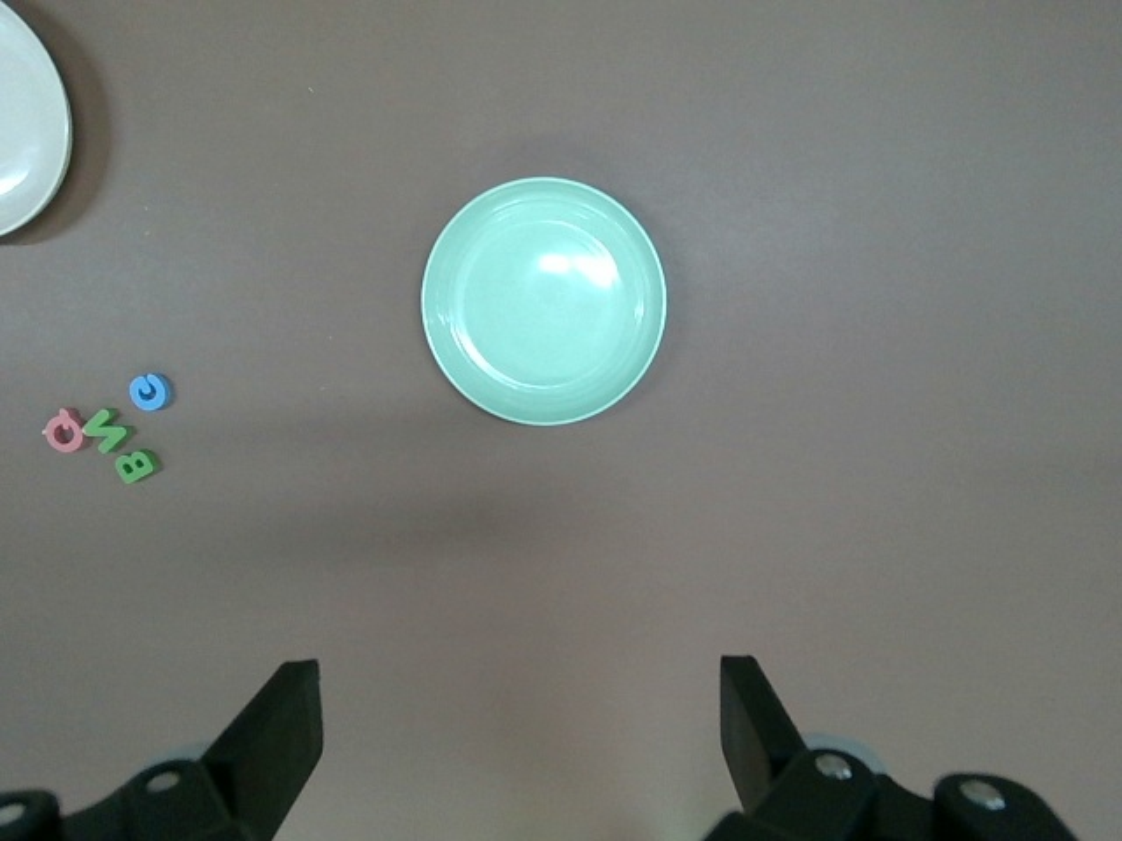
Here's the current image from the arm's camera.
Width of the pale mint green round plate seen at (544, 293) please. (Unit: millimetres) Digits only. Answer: 196
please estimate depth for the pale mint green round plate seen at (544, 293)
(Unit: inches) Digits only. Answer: 22.2
